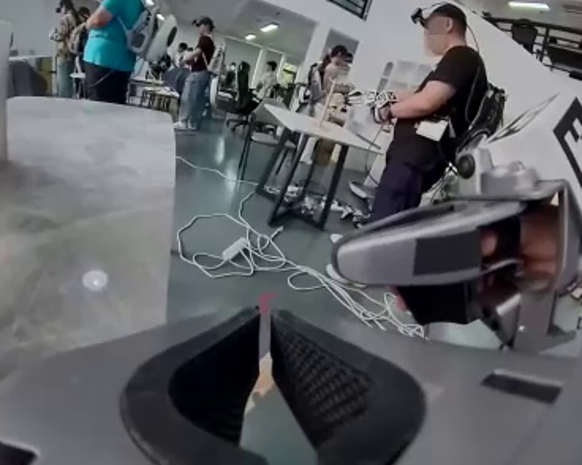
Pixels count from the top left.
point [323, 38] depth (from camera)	12.6 feet
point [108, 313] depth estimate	0.6 feet
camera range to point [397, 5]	9.4 feet
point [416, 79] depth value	9.4 feet
